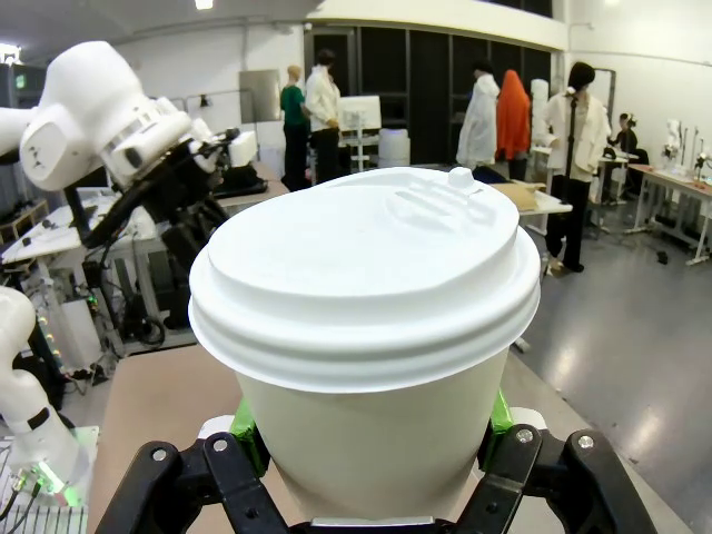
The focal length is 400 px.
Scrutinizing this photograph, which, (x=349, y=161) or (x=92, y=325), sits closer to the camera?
(x=92, y=325)

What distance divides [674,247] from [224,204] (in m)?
4.63

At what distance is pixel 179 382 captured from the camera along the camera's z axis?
756 mm

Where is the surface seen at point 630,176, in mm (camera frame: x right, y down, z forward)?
(4160, -1518, 5033)

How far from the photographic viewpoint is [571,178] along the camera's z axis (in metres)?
2.68

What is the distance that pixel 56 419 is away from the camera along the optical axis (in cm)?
62.4

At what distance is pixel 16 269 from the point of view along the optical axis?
5.651 feet

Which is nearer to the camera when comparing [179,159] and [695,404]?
[179,159]

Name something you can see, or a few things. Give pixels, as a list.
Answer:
- lidded cup (367,279)

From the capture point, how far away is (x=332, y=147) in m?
4.13

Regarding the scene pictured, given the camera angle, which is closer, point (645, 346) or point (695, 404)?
point (695, 404)

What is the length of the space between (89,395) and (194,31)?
530.7 cm

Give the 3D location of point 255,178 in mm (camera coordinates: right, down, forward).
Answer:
(-518, -508, 2023)

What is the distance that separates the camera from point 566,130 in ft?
8.40

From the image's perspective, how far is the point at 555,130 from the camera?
2656mm

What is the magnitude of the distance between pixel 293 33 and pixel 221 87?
138.4cm

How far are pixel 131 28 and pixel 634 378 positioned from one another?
6.71m

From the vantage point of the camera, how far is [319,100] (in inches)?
152.28
